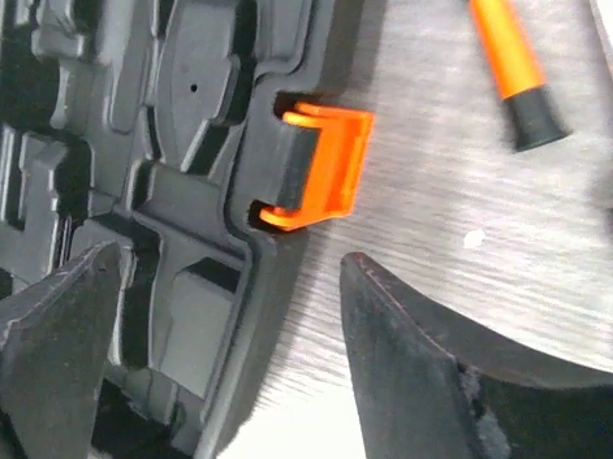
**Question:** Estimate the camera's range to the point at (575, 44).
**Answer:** 17.2 cm

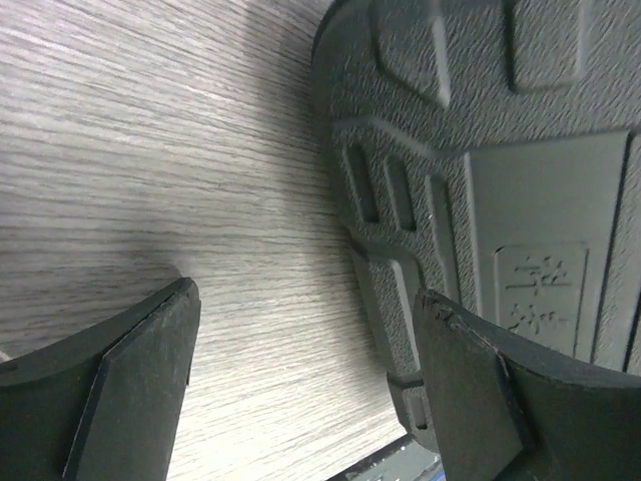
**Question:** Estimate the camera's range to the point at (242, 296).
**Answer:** 17.0 cm

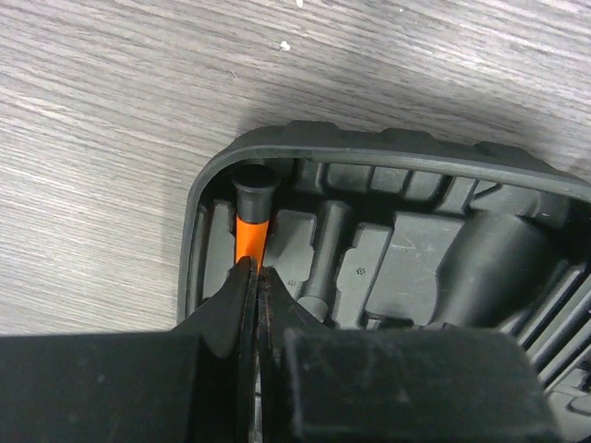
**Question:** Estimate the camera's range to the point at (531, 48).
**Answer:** 13.1 cm

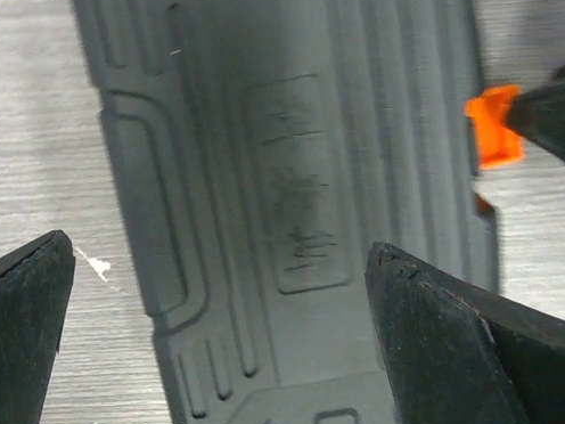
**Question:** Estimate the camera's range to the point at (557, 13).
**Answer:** 23.9 cm

